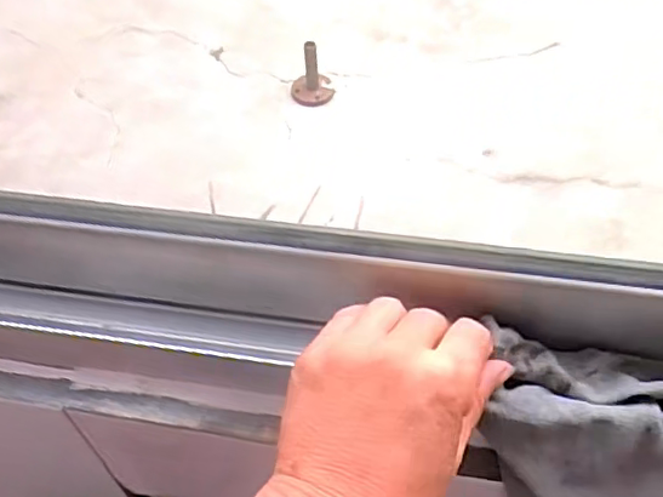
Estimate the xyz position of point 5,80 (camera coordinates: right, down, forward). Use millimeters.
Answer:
(-926, -477, 2000)

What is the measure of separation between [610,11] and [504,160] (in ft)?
2.283

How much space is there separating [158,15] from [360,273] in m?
2.004

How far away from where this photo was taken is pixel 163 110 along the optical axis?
6.164 ft

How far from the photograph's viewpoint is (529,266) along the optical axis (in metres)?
0.340

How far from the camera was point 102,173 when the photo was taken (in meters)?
1.680

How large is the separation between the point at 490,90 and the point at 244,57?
68.6 cm

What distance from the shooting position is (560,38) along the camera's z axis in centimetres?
195.6

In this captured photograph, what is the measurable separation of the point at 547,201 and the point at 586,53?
0.518m

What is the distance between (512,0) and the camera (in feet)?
6.951

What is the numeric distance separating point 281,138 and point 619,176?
2.664 feet

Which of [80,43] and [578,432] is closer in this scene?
[578,432]

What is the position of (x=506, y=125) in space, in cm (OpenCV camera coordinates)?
(43.2, -30.5, 176.6)

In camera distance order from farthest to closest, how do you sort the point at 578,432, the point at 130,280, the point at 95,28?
the point at 95,28 > the point at 130,280 > the point at 578,432

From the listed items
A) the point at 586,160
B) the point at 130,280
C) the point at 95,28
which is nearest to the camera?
the point at 130,280

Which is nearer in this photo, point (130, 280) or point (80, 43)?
point (130, 280)

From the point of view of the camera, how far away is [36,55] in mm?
2040

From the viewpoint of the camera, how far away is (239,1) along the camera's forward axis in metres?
2.218

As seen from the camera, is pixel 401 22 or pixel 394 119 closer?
pixel 394 119

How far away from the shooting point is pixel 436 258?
13.54 inches

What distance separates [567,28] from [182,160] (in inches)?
44.28

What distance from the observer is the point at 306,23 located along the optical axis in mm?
2099

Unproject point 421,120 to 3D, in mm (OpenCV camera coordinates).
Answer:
(226, -323, 1797)
